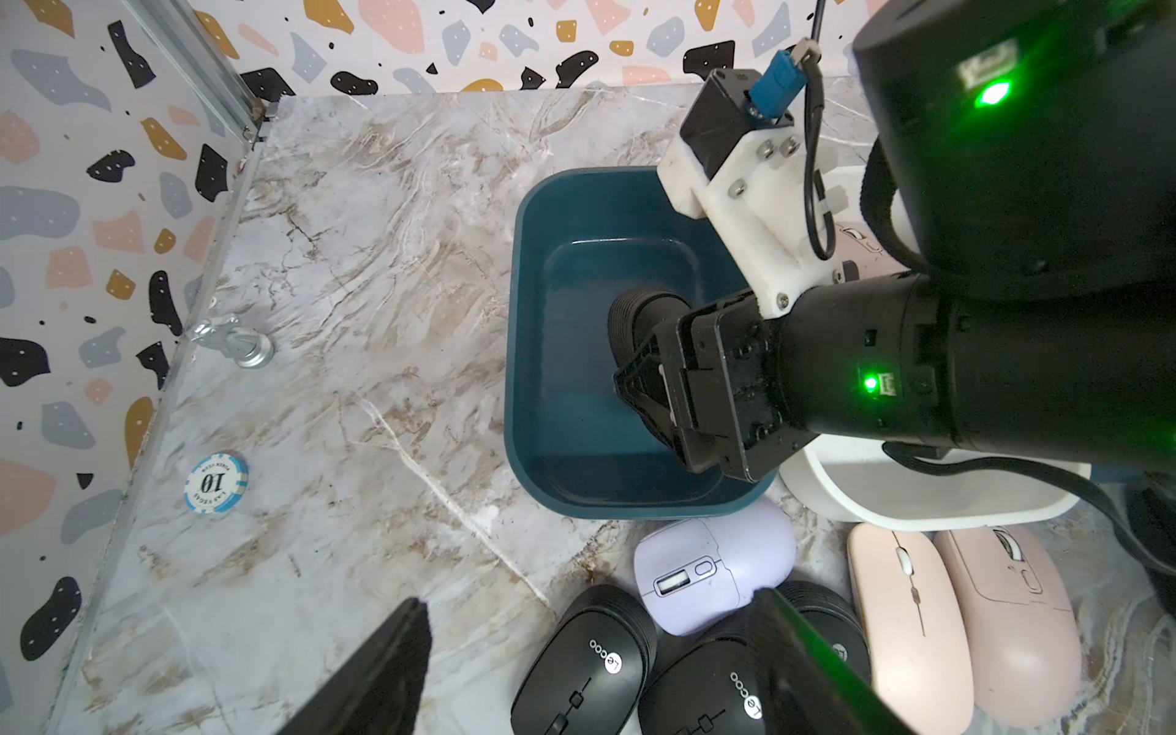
Q: Can you tell whether the poker chip is broader than 11 cm? Return a boolean.
A: False
Q: I'd like the distance from the camera to the poker chip.
A: Approx. 30 cm.
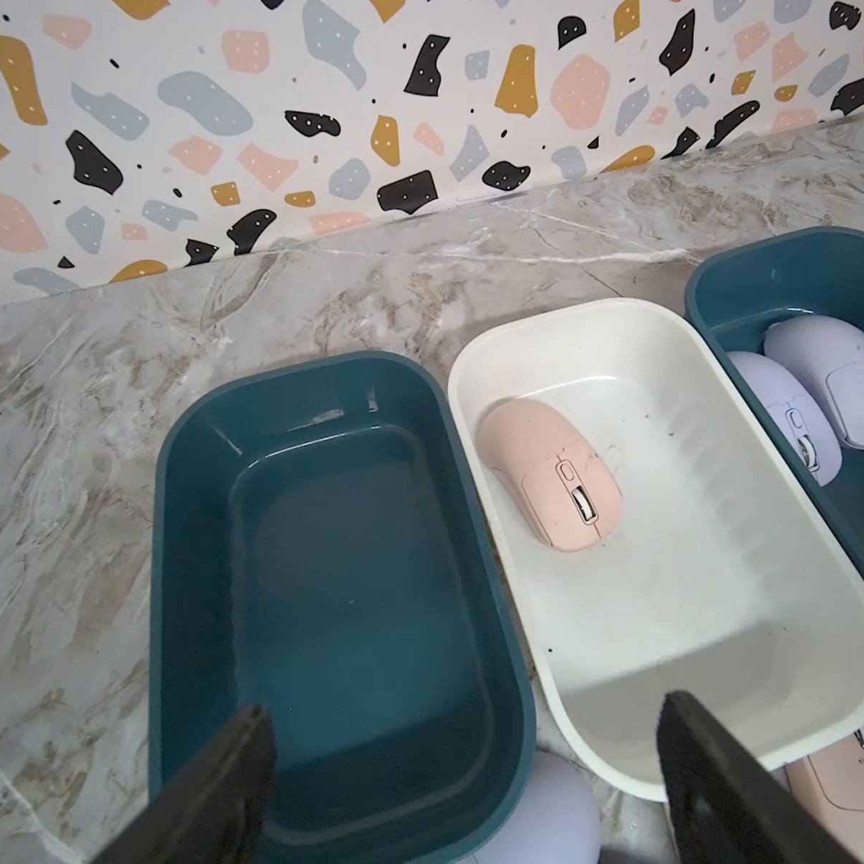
Q: Can you tell whether the boxed pink mouse is broader than 2 cm? Return a boolean.
A: True
Q: I'd like the distance from the camera to the boxed pink mouse.
A: Approx. 29 cm.
